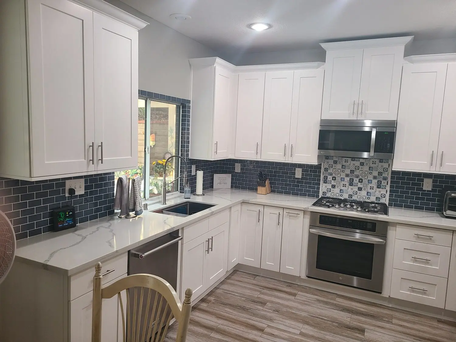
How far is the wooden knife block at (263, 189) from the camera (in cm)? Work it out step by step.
Opposite edges: (266, 179), (266, 194)
Physical size ≈ 18.2 cm
Size in the image = 194 - 179 = 15 px
Focal length ≈ 340 px
Depth = focal length · physical size / size in the image = 340 · 18.2 / 15 = 412.5 cm
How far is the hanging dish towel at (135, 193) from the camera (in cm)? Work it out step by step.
Opposite edges: (133, 178), (136, 215)
Physical size ≈ 30.3 cm
Size in the image = √((136 - 133)² + (215 - 178)²) = 37 px
Depth = focal length · physical size / size in the image = 340 · 30.3 / 37 = 278.4 cm
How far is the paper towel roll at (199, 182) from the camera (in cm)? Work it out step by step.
Opposite edges: (198, 170), (198, 195)
Physical size ≈ 29.0 cm
Size in the image = 195 - 170 = 25 px
Depth = focal length · physical size / size in the image = 340 · 29.0 / 25 = 394.4 cm
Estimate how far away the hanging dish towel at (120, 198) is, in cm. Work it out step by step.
Opposite edges: (121, 175), (120, 216)
Physical size ≈ 32.2 cm
Size in the image = √((121 - 120)² + (216 - 175)²) = 41 px
Depth = focal length · physical size / size in the image = 340 · 32.2 / 41 = 267.0 cm
